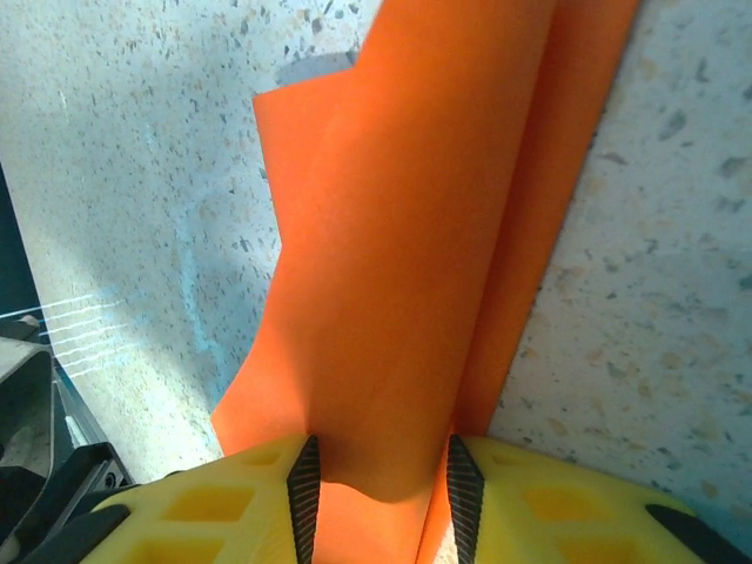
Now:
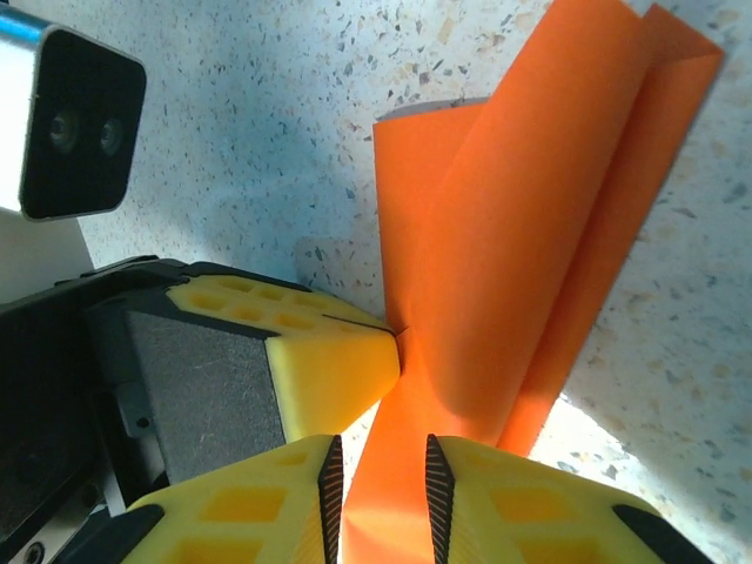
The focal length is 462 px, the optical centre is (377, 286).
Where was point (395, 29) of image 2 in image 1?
out of view
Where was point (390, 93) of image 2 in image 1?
[286, 49]
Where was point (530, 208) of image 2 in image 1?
[431, 170]
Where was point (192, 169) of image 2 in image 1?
[124, 162]
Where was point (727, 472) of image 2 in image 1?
[687, 487]
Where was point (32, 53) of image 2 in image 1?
out of view
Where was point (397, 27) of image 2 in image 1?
out of view
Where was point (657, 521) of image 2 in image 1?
on the gripper
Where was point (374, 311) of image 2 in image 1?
moved
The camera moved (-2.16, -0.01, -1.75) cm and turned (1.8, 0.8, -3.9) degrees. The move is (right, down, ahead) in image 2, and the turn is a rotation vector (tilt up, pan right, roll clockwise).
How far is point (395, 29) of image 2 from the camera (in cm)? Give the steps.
Same point in image 1: out of view, so can't triangulate
Depth ≈ 11.6 cm
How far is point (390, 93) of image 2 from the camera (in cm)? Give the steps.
Same point in image 1: (286, 49)
Lens distortion: small
With the camera's turn undone = (286, 49) rotated by (-1.8, -0.8, 3.9) degrees = (296, 61)
Parallax in x = 296 − 390 = -94 px
Pixels from centre = 296 − 377 = -81 px
Depth = (focal length × move right − pixels from centre × move ahead) ÷ parallax = (462 × (-2.16) − (-81) × (-1.75)) ÷ (-94) = (-997.92 − 141.75) ÷ (-94) = -1139.67 ÷ (-94) = 12.1 cm
